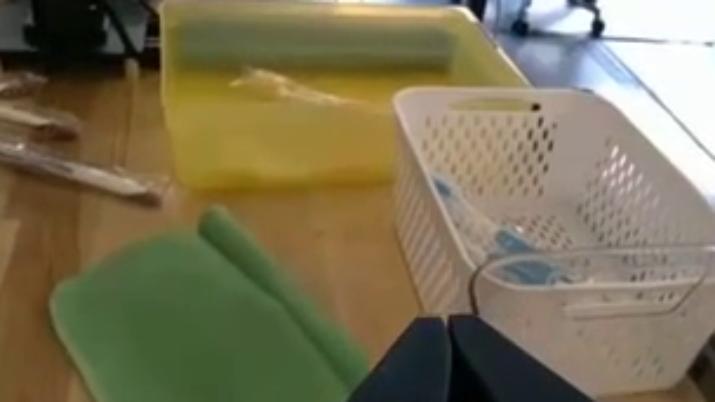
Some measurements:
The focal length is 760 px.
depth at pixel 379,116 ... 19.8in
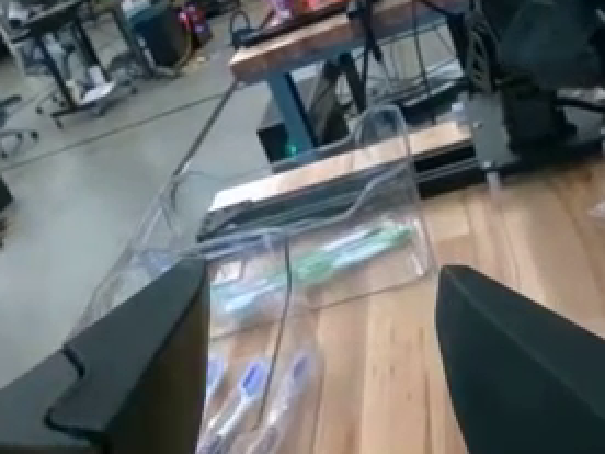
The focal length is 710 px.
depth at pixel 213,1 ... 238.3in
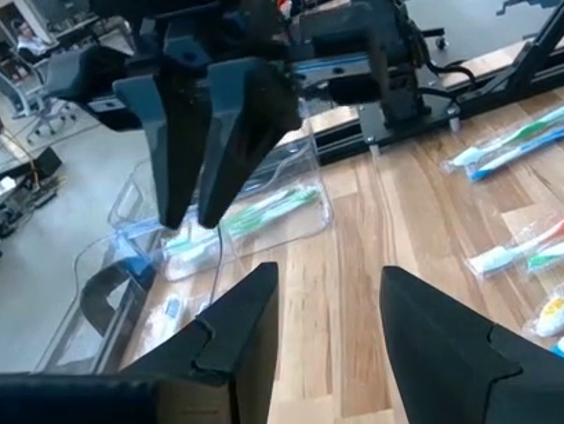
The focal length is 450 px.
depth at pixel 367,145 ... 24.3in
